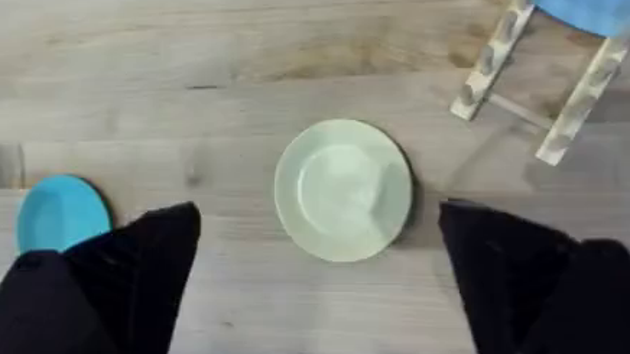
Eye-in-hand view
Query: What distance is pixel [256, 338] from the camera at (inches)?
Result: Maybe 18.1 in.
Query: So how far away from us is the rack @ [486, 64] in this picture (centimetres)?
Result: I'd estimate 37.3 cm.
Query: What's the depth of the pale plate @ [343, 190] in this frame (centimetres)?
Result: The depth is 42.7 cm.
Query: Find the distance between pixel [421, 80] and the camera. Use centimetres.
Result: Roughly 41.0 cm from the viewpoint.
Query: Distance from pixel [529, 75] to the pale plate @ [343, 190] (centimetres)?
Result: roughly 16.4 cm
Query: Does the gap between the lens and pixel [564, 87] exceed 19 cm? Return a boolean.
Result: true
